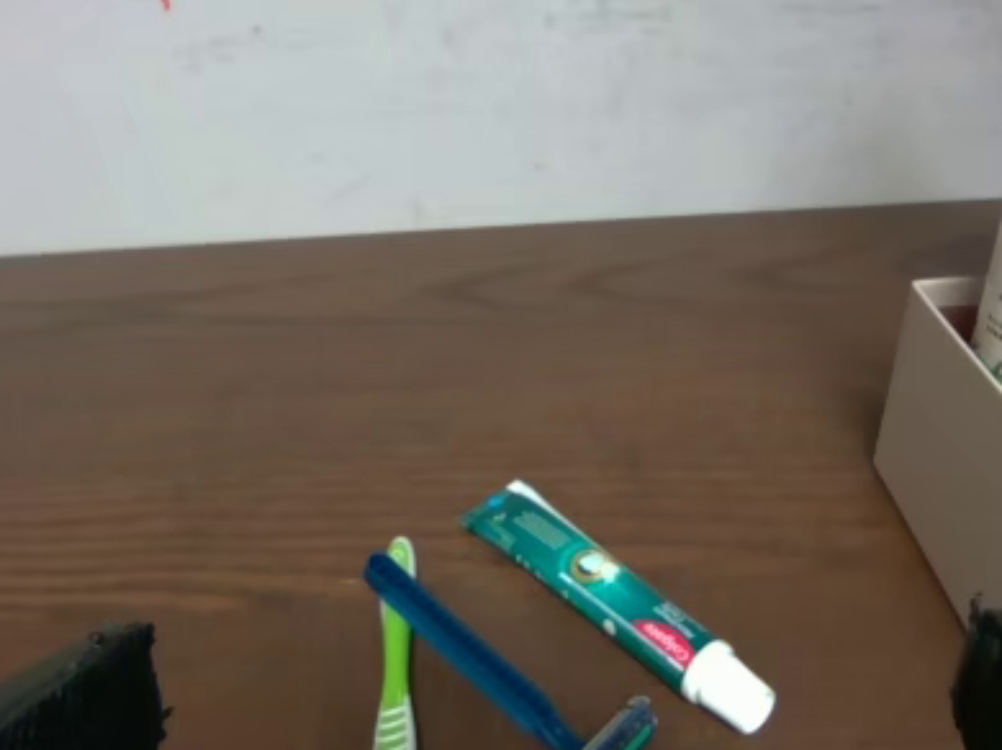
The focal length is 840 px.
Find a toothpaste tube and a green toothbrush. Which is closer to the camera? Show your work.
Toothpaste tube: pixel (520, 525), depth ~ 32.9 cm
Green toothbrush: pixel (394, 725), depth ~ 25.4 cm
Compare the depths: 25.4 < 32.9
Closer: green toothbrush
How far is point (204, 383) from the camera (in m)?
0.454
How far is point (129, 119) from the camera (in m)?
0.559
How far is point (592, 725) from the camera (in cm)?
27.0
